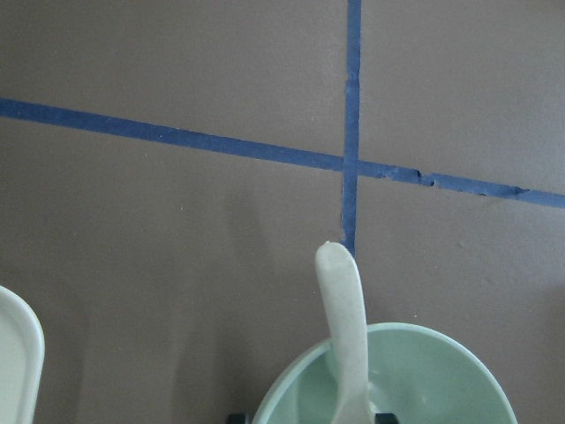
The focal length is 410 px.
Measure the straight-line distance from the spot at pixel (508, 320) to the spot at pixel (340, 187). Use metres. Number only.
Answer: 0.142
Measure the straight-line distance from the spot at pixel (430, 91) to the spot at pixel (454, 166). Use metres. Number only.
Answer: 0.054
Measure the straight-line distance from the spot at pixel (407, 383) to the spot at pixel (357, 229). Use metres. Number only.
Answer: 0.090
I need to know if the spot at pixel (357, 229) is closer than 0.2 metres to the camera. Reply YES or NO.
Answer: NO
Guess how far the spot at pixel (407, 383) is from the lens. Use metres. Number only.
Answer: 0.223
